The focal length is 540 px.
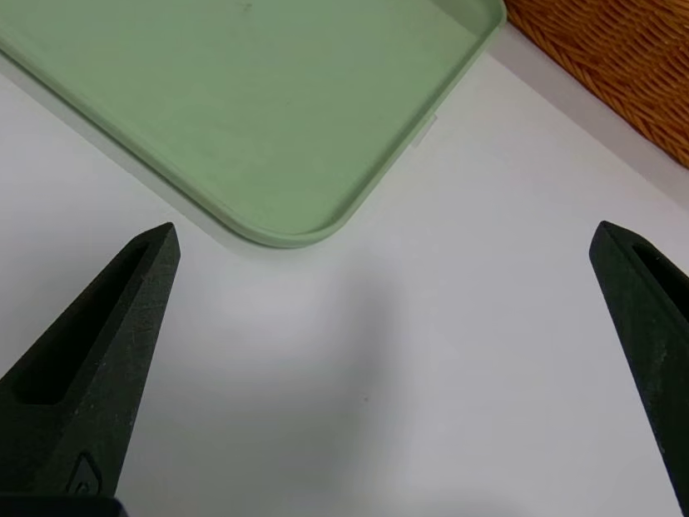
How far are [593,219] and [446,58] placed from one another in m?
0.126

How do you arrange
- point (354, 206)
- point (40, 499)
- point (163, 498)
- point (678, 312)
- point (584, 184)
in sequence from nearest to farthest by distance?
point (40, 499)
point (678, 312)
point (163, 498)
point (354, 206)
point (584, 184)

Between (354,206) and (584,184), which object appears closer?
(354,206)

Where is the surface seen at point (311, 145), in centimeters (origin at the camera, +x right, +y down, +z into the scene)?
(-1.5, -5.2, 24.9)

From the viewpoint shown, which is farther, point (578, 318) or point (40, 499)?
point (578, 318)

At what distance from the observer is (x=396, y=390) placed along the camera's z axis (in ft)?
0.690

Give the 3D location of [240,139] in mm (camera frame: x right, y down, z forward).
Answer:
(-46, -52, 235)

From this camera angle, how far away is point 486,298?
0.249 meters

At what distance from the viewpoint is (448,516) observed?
195 mm

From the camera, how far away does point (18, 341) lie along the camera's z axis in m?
0.167

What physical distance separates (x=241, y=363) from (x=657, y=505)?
0.190 metres

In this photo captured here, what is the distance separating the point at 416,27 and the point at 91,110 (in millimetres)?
198

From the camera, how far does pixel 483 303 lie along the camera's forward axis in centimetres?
24.7

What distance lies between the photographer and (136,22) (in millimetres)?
242

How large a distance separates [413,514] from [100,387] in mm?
146

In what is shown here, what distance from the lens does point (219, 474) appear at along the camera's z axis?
17.2 centimetres

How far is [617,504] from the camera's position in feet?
0.737

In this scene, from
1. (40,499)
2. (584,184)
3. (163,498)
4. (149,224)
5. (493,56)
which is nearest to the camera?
(40,499)

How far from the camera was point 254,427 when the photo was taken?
18.3 cm

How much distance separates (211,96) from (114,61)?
0.139 feet

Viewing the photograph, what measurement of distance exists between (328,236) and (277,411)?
7.6cm

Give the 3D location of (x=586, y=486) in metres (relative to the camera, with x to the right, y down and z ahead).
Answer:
(0.100, 0.095, 0.223)

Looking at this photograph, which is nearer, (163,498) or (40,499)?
(40,499)
